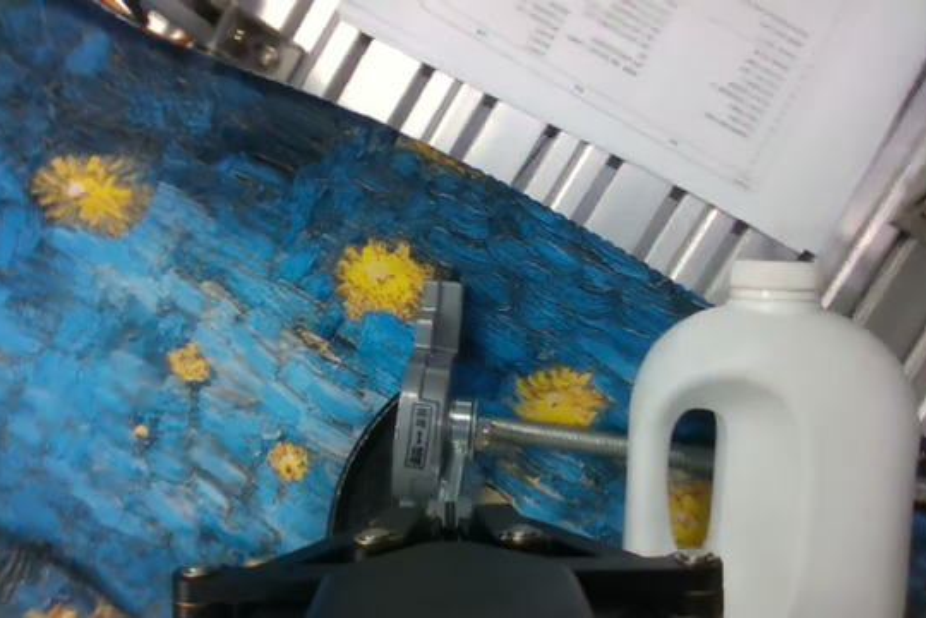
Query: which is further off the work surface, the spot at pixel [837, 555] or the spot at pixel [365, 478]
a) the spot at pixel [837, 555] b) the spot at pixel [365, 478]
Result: a
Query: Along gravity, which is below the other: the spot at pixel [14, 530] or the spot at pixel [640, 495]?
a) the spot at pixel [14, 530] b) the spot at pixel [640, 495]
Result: a
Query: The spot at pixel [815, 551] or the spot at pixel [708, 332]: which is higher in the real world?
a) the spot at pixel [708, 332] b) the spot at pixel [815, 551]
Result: b
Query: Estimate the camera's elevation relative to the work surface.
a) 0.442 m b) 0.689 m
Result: a
